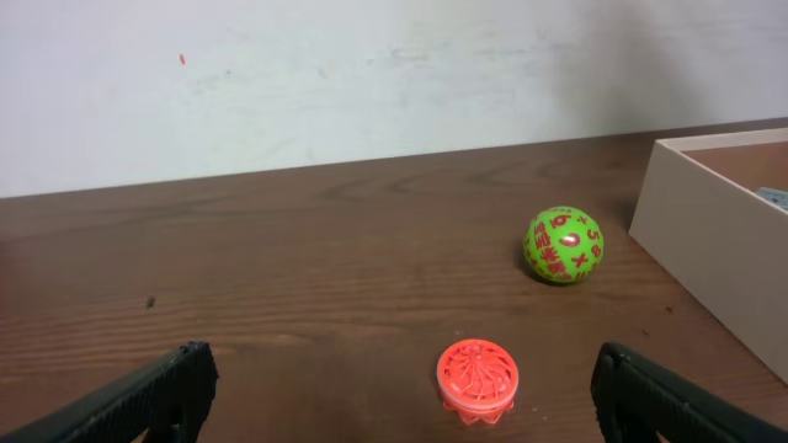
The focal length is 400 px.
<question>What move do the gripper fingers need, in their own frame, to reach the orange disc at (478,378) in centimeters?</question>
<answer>Right: 5.3 centimetres, down: 12.9 centimetres, forward: 11.4 centimetres.</answer>
